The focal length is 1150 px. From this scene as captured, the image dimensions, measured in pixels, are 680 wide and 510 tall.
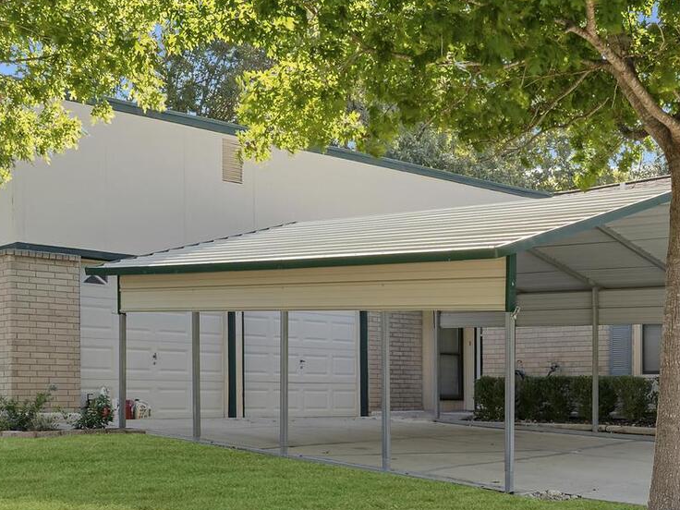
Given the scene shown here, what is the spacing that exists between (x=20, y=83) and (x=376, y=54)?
2.81 meters

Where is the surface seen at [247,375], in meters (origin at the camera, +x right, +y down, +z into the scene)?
(-1.62, 2.13, 20.31)

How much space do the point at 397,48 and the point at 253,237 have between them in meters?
9.48

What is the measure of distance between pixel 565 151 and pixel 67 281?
83.2 feet

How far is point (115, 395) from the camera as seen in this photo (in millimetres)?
18076

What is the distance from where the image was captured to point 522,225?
11.6 metres

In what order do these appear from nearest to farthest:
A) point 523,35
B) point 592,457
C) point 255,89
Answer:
point 523,35 < point 255,89 < point 592,457

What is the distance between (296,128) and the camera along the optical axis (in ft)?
33.5

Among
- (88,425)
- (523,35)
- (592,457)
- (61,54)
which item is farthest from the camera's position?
(88,425)

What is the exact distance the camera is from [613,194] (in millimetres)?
13345

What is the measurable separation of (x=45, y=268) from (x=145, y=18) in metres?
9.12

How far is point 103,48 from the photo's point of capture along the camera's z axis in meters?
8.76

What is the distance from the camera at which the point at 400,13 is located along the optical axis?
824 centimetres

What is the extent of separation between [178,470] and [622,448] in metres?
6.24

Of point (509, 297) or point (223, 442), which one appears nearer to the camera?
point (509, 297)

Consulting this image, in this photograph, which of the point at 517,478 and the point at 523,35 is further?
the point at 517,478

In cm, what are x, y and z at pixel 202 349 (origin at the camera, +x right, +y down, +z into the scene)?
(-235, 164, 1991)

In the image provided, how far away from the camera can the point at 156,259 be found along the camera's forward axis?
17189mm

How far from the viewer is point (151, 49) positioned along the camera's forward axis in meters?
9.38

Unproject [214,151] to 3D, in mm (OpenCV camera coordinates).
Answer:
(-2173, -1814, 20220)

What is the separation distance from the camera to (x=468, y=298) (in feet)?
35.5

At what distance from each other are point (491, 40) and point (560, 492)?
5.18 meters

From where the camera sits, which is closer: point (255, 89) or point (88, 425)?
point (255, 89)
